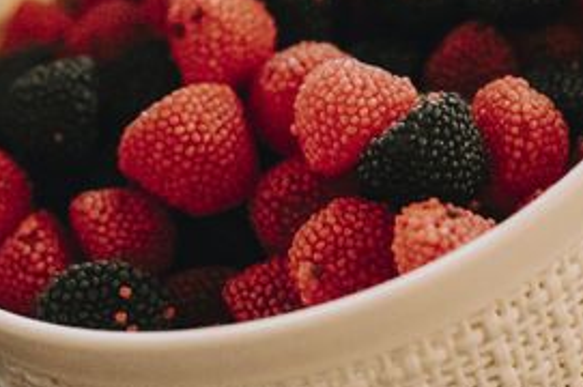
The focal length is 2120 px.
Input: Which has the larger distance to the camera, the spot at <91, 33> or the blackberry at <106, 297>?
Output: the spot at <91, 33>
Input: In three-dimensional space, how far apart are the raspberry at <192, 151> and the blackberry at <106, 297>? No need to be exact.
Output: ~3 centimeters
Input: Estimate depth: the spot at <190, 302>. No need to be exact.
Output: ~32 centimeters
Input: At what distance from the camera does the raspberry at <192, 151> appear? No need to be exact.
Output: ~32 centimeters
